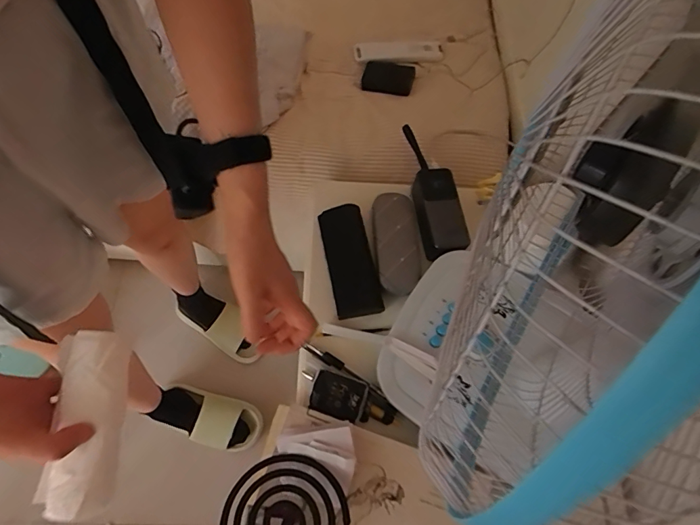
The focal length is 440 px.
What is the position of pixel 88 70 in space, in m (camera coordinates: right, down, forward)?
(-0.216, -0.159, 0.359)

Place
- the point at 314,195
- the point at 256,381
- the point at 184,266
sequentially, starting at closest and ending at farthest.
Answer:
the point at 314,195, the point at 184,266, the point at 256,381

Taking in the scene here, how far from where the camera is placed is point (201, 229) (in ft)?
2.976

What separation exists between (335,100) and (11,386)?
0.656 meters

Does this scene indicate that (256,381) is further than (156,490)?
Yes

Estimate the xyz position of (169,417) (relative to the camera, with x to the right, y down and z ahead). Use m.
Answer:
(-0.388, 0.332, 0.935)

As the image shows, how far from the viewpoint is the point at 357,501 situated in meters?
0.464

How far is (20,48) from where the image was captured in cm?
29.9

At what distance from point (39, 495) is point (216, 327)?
0.715 meters

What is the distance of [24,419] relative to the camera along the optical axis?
1.032 feet

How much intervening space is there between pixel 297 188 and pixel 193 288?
0.407m

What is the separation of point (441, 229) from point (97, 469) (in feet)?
1.568

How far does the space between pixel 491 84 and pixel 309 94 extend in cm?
33.2

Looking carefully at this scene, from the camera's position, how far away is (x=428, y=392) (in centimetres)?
52.0

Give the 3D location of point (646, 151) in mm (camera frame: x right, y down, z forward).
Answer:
(190, -71, 278)

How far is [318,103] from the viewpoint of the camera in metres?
0.795

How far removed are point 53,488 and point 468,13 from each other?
101.6 centimetres

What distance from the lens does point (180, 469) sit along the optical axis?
91.8cm

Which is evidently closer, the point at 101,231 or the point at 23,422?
the point at 23,422

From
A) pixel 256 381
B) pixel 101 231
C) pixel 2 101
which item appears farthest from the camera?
pixel 256 381

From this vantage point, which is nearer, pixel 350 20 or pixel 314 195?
pixel 314 195

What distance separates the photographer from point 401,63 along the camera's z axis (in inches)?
33.32

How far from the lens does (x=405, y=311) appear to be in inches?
22.93
